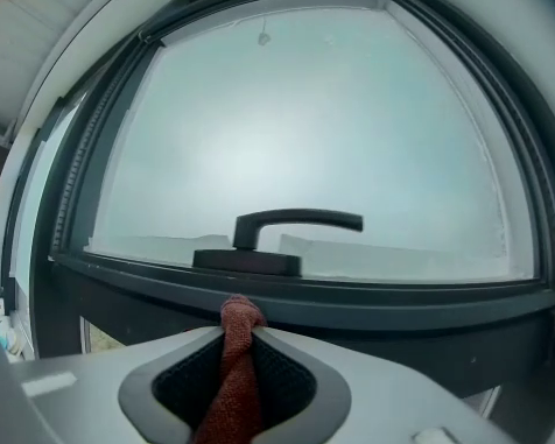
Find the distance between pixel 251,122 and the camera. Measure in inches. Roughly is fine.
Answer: Roughly 10 inches
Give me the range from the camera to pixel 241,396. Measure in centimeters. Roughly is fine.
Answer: Roughly 6 centimeters
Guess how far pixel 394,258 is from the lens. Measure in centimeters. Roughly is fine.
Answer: Roughly 19 centimeters
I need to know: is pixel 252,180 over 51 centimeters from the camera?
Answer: No
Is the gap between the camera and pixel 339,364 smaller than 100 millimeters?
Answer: Yes
